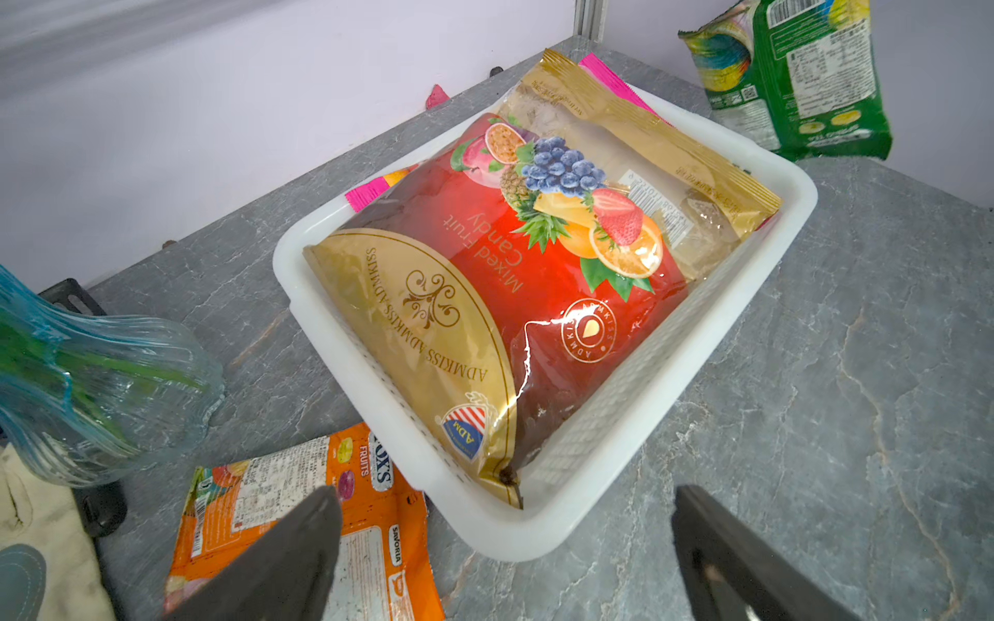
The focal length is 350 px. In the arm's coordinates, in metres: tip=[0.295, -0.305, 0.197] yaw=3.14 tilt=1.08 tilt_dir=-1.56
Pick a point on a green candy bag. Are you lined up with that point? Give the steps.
Green candy bag: at (781, 55)
Going straight down, the gripper lands at: (509, 529)
Gap right in the image ≈ 0.203 m
Gap up in the image ≈ 0.267 m
Image right, in the arm's axes = (cos(yaw), sin(yaw)) = (cos(3.14), sin(3.14)) = (-1.000, 0.002)
Image up, in the arm's axes = (-sin(yaw), cos(yaw)) = (-0.002, -1.000)
Move = gap right * image right + gap up * image up = 0.203 * (-1.000, 0.002) + 0.267 * (-0.002, -1.000) = (-0.204, -0.267) m
New position = tip + move = (0.295, -0.305) + (-0.204, -0.267) = (0.091, -0.572) m
Distance to move = sqrt((-0.204)^2 + (-0.267)^2) = 0.336 m
Lined up (within 0.02 m)? 0.336 >= 0.02, so no
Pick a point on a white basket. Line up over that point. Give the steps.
White basket: at (578, 464)
Going straight down, the gripper lands at: (509, 529)
Gap right in the image ≈ 0.036 m
Gap up in the image ≈ 0.028 m
Image right, in the arm's axes = (cos(yaw), sin(yaw)) = (cos(3.14), sin(3.14)) = (-1.000, 0.002)
Image up, in the arm's axes = (-sin(yaw), cos(yaw)) = (-0.002, -1.000)
Move = gap right * image right + gap up * image up = 0.036 * (-1.000, 0.002) + 0.028 * (-0.002, -1.000) = (-0.036, -0.028) m
New position = tip + move = (0.295, -0.305) + (-0.036, -0.028) = (0.259, -0.333) m
Distance to move = sqrt((-0.036)^2 + (-0.028)^2) = 0.046 m
Already lined up (within 0.02 m)? 0.046 >= 0.02, so no
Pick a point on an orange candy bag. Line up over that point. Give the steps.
Orange candy bag: at (243, 494)
Going straight down, the gripper lands at: (509, 529)
Gap right in the image ≈ -0.187 m
Gap up in the image ≈ 0.027 m
Image right, in the arm's axes = (cos(yaw), sin(yaw)) = (cos(3.14), sin(3.14)) = (-1.000, 0.002)
Image up, in the arm's axes = (-sin(yaw), cos(yaw)) = (-0.002, -1.000)
Move = gap right * image right + gap up * image up = -0.187 * (-1.000, 0.002) + 0.027 * (-0.002, -1.000) = (0.187, -0.027) m
New position = tip + move = (0.295, -0.305) + (0.187, -0.027) = (0.482, -0.332) m
Distance to move = sqrt(0.187^2 + (-0.027)^2) = 0.189 m
Already lined up (within 0.02 m)? 0.189 >= 0.02, so no
